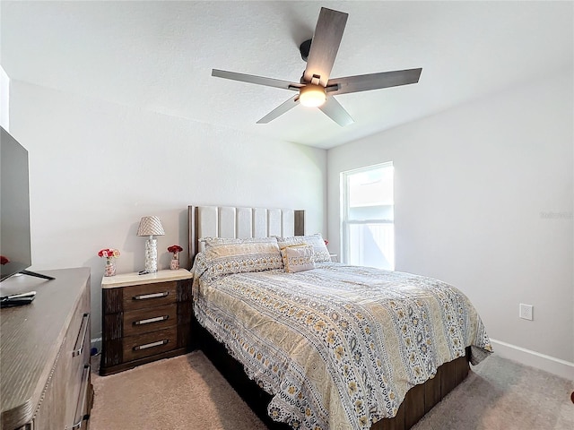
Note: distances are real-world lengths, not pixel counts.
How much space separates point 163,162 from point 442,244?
3.33 m

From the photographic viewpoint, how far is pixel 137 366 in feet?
7.75

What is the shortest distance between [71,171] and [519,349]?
4536mm

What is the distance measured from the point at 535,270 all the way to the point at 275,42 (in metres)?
2.92

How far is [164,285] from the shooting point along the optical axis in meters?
2.54

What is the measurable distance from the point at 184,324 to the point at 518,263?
3.20 meters

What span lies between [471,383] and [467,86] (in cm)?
255

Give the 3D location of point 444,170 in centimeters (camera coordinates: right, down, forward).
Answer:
(179, -50, 308)

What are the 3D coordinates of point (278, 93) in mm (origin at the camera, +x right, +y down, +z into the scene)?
(-83, -1184, 2645)

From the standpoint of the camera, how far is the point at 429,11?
1632mm

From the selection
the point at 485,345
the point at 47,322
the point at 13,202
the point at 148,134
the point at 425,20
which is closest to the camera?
the point at 47,322

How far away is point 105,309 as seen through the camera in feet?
7.40

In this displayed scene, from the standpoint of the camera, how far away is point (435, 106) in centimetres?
295

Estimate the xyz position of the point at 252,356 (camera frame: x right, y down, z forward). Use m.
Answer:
(-0.21, 0.86, 1.66)

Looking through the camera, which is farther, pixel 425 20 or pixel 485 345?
pixel 485 345

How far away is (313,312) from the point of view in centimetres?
150

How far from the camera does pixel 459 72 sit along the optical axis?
228 centimetres

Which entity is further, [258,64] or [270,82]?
[258,64]

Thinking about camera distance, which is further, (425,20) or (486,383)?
(486,383)

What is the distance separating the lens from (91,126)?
8.97 ft

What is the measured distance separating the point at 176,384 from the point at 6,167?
1.81m

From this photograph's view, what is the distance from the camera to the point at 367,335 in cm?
142

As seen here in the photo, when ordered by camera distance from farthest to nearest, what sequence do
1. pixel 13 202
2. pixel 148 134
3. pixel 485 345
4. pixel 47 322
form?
1. pixel 148 134
2. pixel 485 345
3. pixel 13 202
4. pixel 47 322
